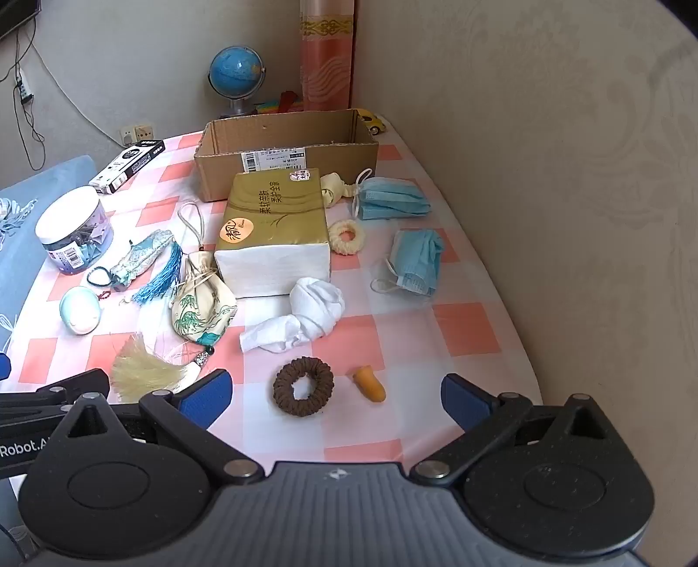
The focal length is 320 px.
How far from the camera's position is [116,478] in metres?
0.044

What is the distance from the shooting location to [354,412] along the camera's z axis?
9.21 inches

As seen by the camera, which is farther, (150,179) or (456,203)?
(150,179)

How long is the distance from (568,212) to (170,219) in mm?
443

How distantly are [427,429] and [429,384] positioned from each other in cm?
3.8

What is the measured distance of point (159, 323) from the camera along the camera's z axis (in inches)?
10.93

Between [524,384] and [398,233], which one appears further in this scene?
[398,233]

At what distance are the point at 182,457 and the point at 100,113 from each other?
1699 millimetres

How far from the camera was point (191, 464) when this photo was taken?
0.178 ft

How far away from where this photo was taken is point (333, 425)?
0.228 metres

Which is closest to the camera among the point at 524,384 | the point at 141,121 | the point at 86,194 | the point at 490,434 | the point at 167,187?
the point at 490,434

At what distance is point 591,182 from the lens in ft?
0.585

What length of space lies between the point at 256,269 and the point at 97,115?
5.064 feet

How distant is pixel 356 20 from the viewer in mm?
703

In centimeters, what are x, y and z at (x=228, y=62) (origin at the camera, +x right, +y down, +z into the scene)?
(-39.9, -85.3, 89.5)

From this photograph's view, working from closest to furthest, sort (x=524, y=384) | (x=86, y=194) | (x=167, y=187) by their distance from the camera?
(x=524, y=384)
(x=86, y=194)
(x=167, y=187)

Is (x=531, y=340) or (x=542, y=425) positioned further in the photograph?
(x=531, y=340)

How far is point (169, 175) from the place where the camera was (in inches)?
17.87

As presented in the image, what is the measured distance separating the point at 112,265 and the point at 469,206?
17.60 inches

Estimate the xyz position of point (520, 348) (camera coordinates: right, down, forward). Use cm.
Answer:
(17.3, 4.7, 27.3)

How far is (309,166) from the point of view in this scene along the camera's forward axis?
0.383m

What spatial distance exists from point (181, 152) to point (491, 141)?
509mm

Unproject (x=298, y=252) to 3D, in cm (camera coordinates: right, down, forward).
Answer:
(-3.4, -3.8, 26.5)
